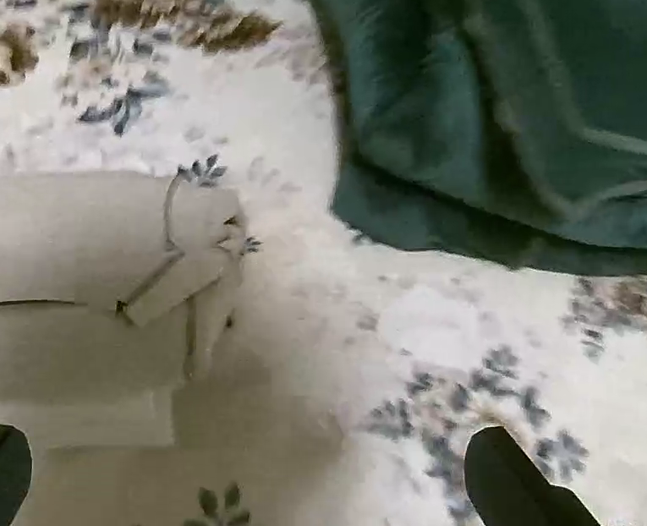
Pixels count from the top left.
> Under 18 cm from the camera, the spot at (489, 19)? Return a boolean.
False
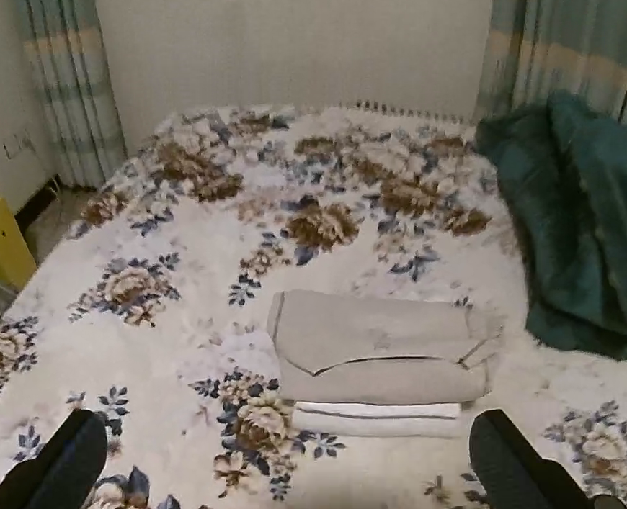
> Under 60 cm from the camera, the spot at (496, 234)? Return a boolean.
False
